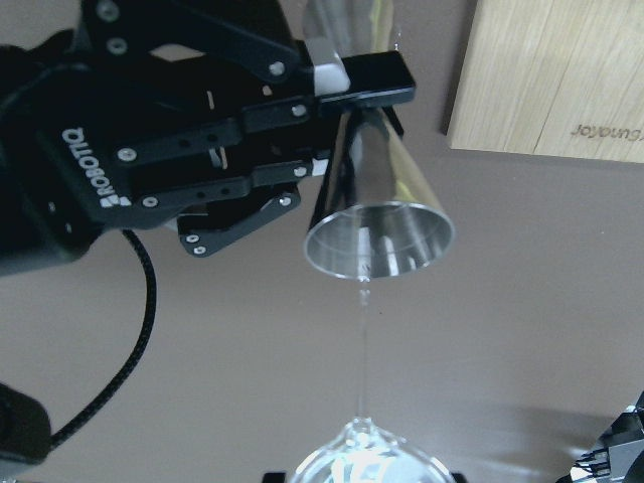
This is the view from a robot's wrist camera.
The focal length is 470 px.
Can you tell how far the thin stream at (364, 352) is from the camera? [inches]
23.3 inches
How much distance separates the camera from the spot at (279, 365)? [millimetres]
633 millimetres
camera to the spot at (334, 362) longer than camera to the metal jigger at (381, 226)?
yes
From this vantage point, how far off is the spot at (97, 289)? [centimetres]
55.3 centimetres
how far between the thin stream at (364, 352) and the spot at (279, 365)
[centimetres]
12.3 centimetres
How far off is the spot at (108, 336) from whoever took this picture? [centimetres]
62.3 centimetres
